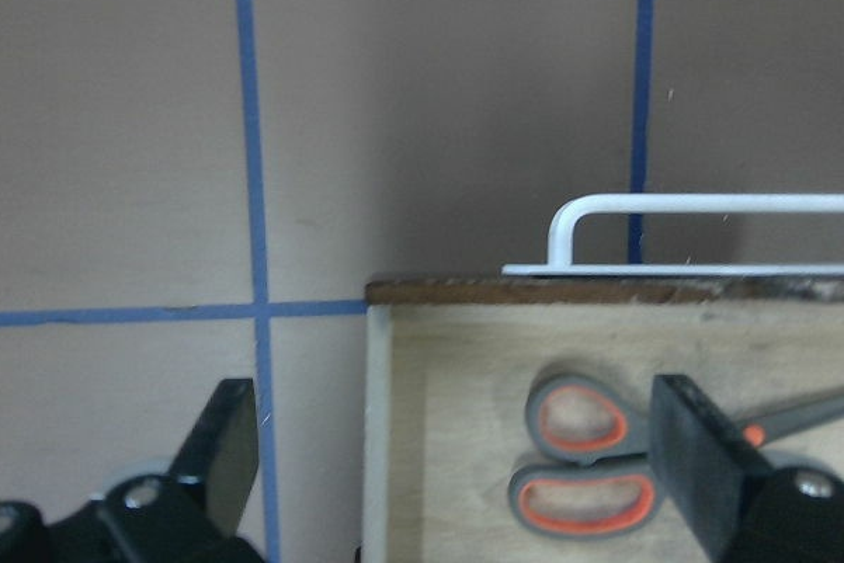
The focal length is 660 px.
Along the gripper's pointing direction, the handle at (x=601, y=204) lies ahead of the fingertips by 5 in.
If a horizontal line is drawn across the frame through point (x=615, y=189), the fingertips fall below it.
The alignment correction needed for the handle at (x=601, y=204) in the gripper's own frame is 3 in to the right and 1 in up.
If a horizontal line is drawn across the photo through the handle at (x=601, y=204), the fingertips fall below it.
